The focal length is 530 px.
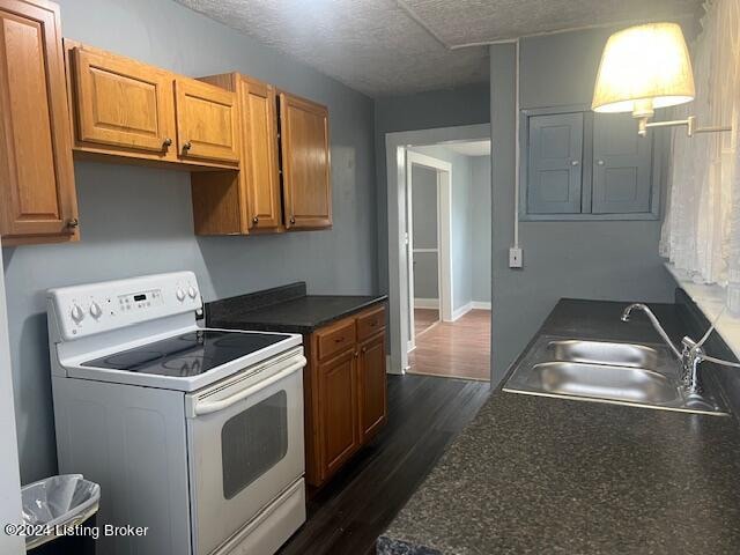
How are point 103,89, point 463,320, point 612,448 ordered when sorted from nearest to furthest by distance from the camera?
1. point 612,448
2. point 103,89
3. point 463,320

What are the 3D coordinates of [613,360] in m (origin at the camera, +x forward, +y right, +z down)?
(1.95, 0.89, 0.30)

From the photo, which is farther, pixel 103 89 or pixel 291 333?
pixel 291 333

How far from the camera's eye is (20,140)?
1501 mm

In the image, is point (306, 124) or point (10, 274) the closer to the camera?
point (10, 274)

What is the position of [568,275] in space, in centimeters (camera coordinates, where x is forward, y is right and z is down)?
(296, 110, -1)

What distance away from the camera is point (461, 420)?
358 centimetres

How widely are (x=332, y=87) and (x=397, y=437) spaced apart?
2.42 m

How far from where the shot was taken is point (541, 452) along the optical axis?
106 cm

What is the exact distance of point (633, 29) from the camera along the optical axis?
4.62ft

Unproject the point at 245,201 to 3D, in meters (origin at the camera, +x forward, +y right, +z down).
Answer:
(2.46, -0.57, -0.35)

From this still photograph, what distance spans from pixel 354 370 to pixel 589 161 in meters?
1.68

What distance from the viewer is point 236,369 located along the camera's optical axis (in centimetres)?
188

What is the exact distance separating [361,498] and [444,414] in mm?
1212

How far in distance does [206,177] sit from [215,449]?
1.27 metres

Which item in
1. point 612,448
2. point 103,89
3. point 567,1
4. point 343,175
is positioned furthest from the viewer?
point 343,175

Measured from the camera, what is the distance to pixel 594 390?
69.9 inches

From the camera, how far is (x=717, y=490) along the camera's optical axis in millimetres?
900

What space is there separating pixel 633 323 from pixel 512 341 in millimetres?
893

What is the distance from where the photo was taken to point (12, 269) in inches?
70.2

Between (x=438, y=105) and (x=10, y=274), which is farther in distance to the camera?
(x=438, y=105)

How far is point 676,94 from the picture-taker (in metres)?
1.37

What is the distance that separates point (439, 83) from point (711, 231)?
8.97 ft
